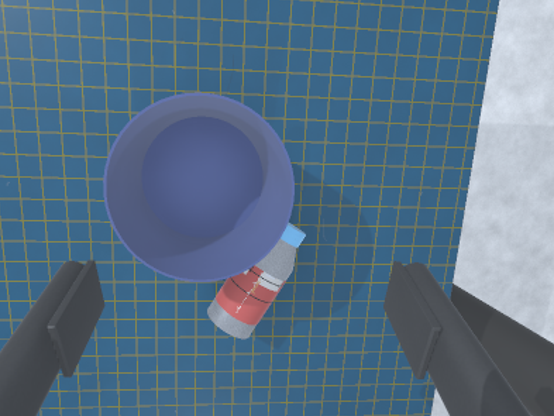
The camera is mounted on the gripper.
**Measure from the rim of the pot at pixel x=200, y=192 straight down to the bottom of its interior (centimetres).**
9 centimetres

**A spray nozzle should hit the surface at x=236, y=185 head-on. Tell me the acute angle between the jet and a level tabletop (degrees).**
90°

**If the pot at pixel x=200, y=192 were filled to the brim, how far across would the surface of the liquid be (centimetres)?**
12 centimetres

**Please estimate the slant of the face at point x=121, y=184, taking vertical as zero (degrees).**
5°

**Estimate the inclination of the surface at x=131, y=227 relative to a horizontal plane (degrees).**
85°

